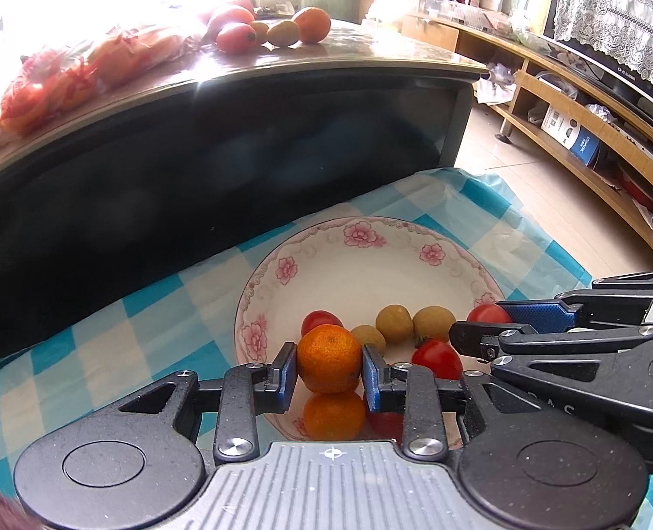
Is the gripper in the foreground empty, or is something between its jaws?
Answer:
An orange citrus fruit is between the gripper's jaws.
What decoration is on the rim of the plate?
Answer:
The rim of the plate is decorated with pink flowers.
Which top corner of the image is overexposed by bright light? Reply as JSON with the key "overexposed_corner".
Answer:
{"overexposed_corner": "top left"}
Depth comparison between the white plate near (355,261) and the orange mandarin near (329,359): which is farther?
Answer:
the white plate
